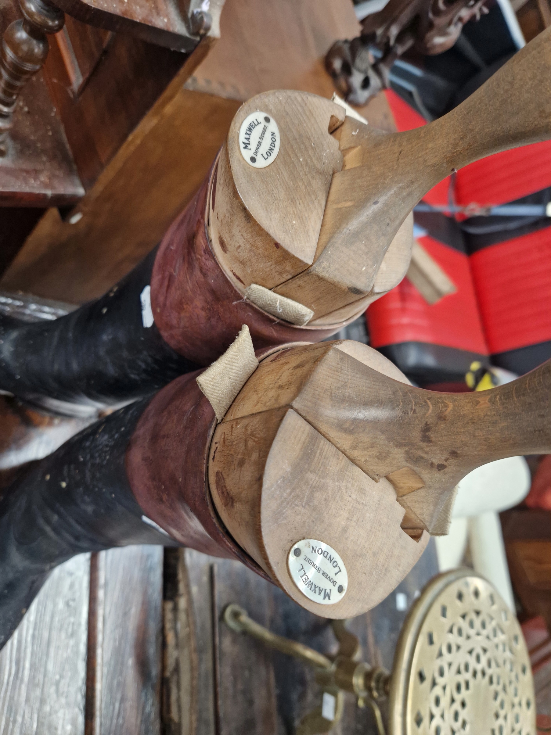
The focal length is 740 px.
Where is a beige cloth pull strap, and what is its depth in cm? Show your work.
Location: (229, 373)
Endpoints: (211, 405), (249, 332)
Apparent span = √((249 - 211)² + (405 - 332)²) = 82 px
True span ≈ 4.0 cm
Depth = focal length × true span / apparent span = 740 × 4.0 / 82 = 36.1 cm
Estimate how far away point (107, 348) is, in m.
0.434
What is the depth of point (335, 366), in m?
0.341
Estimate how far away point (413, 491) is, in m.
0.345
